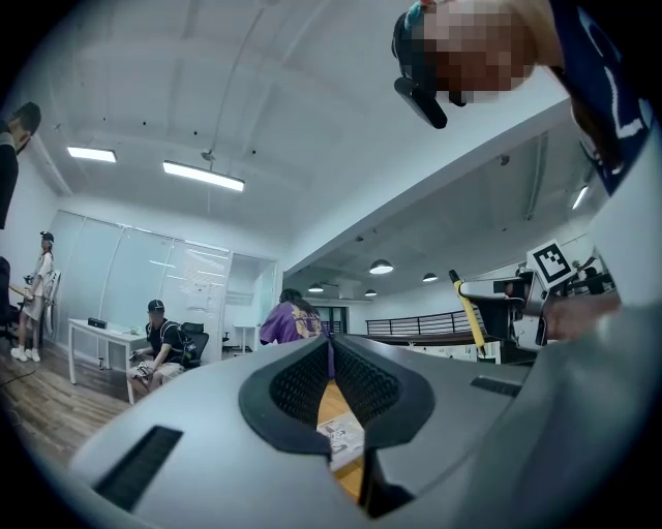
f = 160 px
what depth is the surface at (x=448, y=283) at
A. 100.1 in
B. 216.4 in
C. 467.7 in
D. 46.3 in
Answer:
B.
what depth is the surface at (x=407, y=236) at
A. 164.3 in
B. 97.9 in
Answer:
A.
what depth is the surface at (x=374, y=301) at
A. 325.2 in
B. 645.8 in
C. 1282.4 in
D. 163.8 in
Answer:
A.
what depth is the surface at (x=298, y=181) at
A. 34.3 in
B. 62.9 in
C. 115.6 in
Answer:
C.
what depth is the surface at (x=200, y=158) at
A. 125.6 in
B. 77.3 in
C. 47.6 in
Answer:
B.
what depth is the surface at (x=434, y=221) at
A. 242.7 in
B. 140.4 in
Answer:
B.
